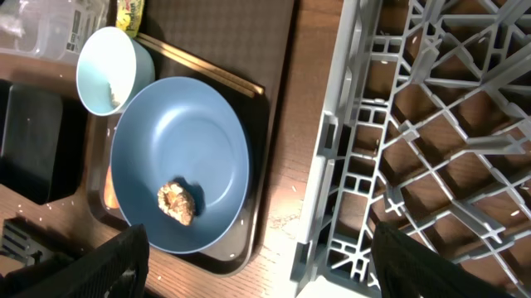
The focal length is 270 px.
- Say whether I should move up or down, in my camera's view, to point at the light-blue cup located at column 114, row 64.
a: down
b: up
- b
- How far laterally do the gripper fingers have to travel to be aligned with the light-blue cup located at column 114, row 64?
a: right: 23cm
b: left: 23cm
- b
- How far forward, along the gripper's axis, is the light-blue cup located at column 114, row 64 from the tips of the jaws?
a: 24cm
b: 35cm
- b
